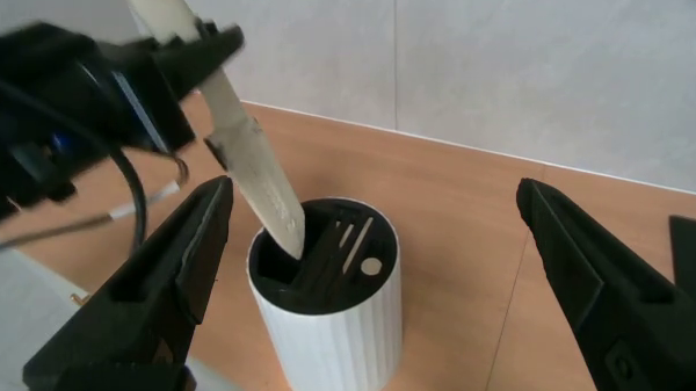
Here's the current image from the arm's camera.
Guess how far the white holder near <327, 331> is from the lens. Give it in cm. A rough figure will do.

33cm.

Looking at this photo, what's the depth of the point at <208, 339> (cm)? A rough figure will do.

51cm.

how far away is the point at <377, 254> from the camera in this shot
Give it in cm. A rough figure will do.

38cm.

